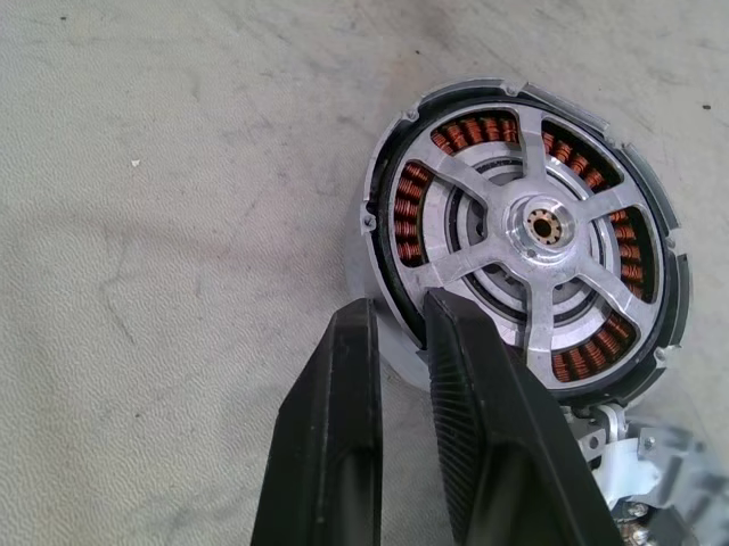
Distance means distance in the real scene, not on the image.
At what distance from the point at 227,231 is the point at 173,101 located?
0.165 feet

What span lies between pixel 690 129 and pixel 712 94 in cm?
3.3

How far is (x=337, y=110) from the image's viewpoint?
16.6 cm

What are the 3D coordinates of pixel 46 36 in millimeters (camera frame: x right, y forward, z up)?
(-103, 147, 78)

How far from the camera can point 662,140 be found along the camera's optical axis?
21.5 cm

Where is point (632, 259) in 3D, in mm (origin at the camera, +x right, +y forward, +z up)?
(77, 126, 4)

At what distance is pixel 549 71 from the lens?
211 mm

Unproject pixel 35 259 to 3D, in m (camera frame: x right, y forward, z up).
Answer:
(-0.092, 0.127, 0.004)

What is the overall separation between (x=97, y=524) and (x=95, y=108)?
0.123 metres

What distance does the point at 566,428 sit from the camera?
6.2cm

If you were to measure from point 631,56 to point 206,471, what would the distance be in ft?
0.891

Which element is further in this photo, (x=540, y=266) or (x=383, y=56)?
(x=383, y=56)

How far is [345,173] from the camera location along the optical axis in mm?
159

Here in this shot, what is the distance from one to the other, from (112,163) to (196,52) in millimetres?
52

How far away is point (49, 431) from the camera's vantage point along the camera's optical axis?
0.383ft

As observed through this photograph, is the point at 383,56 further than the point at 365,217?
Yes

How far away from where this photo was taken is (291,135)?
0.158 meters

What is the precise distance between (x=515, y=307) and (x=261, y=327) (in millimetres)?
73

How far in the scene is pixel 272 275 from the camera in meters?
0.142

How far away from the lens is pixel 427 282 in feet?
0.351

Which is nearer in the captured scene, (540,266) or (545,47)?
(540,266)
